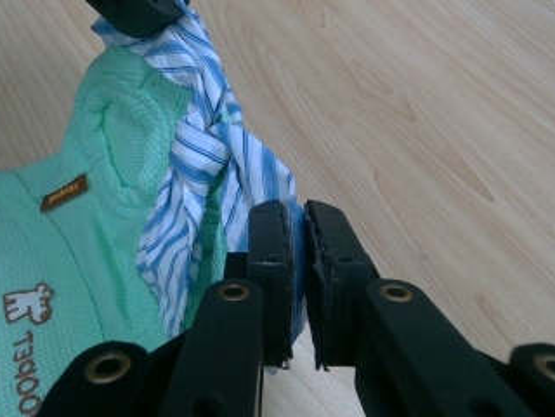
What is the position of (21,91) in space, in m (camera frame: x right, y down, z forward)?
(-0.167, -0.077, 0.238)

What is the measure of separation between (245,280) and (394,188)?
7.18 inches

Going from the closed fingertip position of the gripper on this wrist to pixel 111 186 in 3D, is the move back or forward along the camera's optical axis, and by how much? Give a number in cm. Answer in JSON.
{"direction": "forward", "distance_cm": 4.6}

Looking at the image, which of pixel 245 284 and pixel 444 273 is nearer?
pixel 245 284

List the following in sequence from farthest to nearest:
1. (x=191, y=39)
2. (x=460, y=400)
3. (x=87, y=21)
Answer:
(x=87, y=21), (x=191, y=39), (x=460, y=400)

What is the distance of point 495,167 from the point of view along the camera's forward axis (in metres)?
0.247

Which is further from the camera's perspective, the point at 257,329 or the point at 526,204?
the point at 526,204

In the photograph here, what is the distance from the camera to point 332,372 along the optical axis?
19.0 centimetres

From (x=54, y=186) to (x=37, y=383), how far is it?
10.5 centimetres

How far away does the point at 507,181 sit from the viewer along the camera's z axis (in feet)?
0.801

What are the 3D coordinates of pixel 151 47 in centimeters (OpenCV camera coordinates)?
(-4.1, -5.2, 12.0)

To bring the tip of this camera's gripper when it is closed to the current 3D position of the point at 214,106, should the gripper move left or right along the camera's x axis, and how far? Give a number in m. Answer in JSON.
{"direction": "left", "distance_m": 0.022}

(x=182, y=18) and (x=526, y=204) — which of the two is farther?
(x=526, y=204)

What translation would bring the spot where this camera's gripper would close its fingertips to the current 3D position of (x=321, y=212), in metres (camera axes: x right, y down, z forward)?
(0.007, -0.005, -0.017)

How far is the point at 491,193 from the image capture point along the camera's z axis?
239mm

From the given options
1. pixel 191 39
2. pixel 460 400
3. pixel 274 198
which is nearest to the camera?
pixel 460 400

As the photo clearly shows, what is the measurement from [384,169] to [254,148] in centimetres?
16.5

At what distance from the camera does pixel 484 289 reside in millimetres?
215

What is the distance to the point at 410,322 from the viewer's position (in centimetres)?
6.3

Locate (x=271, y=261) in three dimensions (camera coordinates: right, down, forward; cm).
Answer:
(-0.1, 1.0, 7.4)

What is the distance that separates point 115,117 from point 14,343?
0.127 m

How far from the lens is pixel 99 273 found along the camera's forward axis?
19.4 cm

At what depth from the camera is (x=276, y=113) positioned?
24.8cm

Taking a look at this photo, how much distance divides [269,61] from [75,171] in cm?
14.7

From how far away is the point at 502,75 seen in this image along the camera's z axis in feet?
0.917

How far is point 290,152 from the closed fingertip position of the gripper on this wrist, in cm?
13.2

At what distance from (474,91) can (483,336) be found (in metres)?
0.167
